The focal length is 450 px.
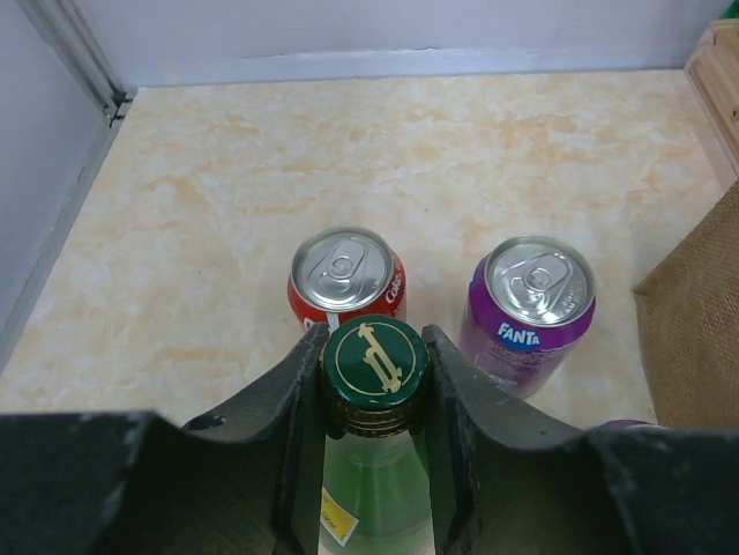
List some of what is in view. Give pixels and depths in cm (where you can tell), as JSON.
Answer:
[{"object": "red cola can", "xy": [344, 274], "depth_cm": 23.3}, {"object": "green glass bottle", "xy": [374, 364]}, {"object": "purple Fanta can", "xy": [532, 308], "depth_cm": 21.9}]

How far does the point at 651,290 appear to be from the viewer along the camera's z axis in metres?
0.322

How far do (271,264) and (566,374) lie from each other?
0.243 metres

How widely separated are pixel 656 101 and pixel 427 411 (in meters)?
0.502

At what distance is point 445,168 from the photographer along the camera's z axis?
422 mm

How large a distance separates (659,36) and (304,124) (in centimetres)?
39.6

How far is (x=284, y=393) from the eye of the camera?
88 mm

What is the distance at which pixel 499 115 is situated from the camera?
0.454 meters

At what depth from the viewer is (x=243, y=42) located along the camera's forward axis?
0.511 meters

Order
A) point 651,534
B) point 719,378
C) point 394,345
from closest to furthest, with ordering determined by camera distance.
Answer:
1. point 651,534
2. point 394,345
3. point 719,378

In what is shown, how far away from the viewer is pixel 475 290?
237 mm

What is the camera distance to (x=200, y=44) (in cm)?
51.4

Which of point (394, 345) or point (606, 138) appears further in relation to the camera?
point (606, 138)

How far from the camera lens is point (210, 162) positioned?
44.8 cm

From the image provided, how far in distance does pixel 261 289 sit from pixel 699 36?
20.76 inches

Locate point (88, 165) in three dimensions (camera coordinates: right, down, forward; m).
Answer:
(-0.317, -0.124, 0.493)

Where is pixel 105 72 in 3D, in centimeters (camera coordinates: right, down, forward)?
(-32.1, -24.5, 53.1)
